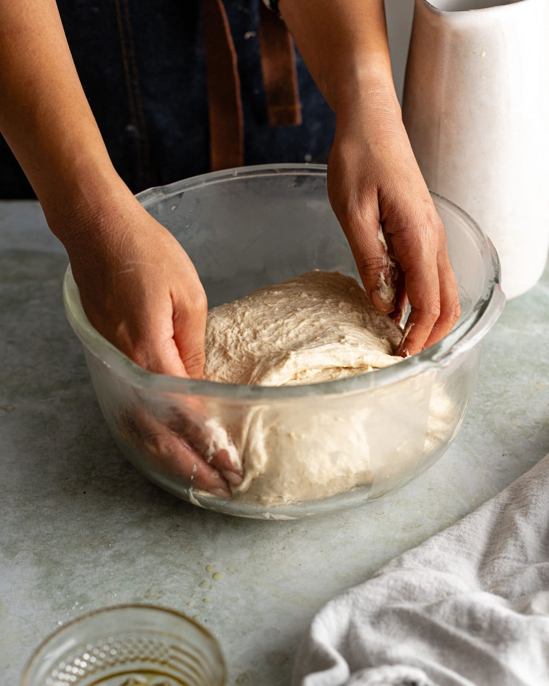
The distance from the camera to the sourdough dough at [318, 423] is 55 cm.
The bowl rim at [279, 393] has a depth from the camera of 53 cm.
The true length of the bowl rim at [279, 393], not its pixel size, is 24 cm.
